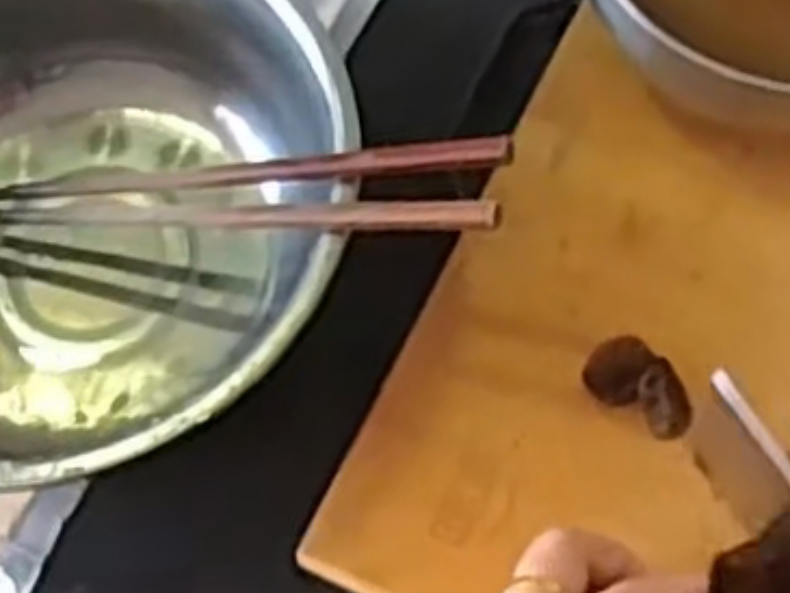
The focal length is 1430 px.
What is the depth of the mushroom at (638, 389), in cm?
48.1
